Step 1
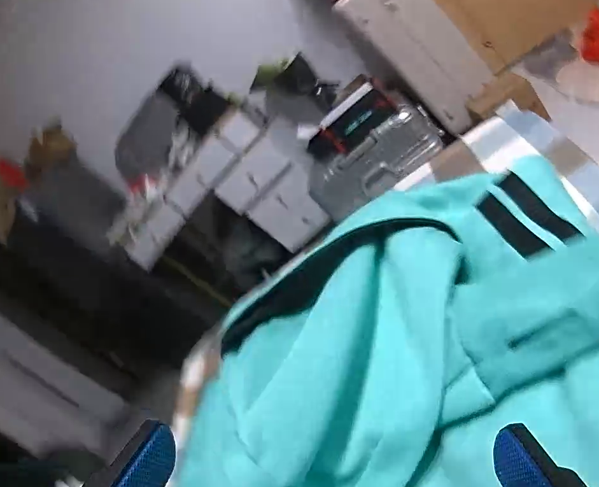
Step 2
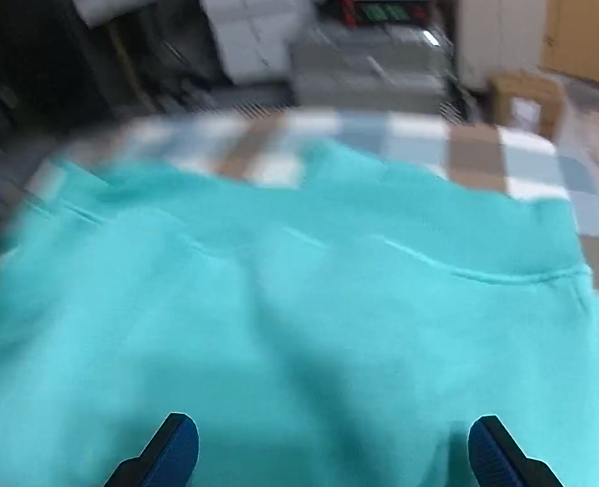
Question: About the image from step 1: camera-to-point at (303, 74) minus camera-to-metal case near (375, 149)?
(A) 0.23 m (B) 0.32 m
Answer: B

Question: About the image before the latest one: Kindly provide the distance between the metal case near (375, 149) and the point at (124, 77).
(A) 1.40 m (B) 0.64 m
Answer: A

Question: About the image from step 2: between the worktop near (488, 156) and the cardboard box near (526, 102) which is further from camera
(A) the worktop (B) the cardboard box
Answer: B

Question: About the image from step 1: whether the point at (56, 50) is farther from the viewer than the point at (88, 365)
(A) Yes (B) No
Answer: B

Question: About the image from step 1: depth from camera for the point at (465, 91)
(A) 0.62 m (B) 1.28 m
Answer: B

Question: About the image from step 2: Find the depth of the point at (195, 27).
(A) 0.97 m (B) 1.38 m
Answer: B

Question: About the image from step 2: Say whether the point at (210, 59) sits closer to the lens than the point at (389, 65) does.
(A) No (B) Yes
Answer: A

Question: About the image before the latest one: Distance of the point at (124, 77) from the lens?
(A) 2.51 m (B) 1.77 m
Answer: B

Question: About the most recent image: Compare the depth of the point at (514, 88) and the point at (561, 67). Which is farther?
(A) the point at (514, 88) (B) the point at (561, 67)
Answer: B

